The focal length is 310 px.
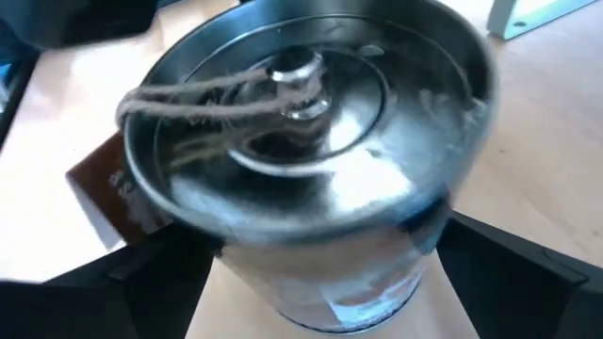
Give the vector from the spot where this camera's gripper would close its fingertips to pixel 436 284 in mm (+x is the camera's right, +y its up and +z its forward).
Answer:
(44, -28, 12)

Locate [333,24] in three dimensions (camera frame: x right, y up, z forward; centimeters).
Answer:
(1.1, 4.8, 10.3)

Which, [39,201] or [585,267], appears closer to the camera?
[585,267]

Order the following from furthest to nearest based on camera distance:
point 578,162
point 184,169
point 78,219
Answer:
point 78,219, point 578,162, point 184,169

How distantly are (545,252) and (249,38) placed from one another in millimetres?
103

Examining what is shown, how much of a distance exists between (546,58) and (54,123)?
0.37 meters

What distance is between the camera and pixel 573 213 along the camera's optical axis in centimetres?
12.9

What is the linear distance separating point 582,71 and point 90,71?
1.299 feet

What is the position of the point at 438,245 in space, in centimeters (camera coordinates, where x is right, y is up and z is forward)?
(4.6, -2.6, 10.1)

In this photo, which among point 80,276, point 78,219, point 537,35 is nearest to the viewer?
point 80,276

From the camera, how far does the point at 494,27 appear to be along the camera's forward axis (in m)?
0.21

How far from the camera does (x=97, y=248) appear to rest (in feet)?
0.54

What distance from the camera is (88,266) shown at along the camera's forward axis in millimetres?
64

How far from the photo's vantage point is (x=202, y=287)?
0.09 metres

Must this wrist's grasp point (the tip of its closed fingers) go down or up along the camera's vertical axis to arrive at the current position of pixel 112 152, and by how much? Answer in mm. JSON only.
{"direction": "up", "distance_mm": 23}

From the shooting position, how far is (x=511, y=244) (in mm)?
75

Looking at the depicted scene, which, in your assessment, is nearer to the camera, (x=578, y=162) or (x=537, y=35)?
(x=578, y=162)

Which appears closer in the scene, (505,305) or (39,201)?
(505,305)

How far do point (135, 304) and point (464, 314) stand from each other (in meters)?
0.11

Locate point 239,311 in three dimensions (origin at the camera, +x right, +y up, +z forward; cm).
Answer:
(-2.6, -6.1, 12.9)

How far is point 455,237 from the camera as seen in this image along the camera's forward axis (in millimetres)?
92

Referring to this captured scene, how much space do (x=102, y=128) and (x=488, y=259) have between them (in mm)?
261

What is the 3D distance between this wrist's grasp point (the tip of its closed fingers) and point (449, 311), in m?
0.06

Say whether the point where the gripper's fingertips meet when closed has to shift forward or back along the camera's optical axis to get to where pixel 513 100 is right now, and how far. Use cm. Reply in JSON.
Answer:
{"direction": "forward", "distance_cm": 6.6}

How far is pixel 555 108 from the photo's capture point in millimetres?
165

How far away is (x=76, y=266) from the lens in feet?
0.52

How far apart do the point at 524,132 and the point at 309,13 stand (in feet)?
0.43
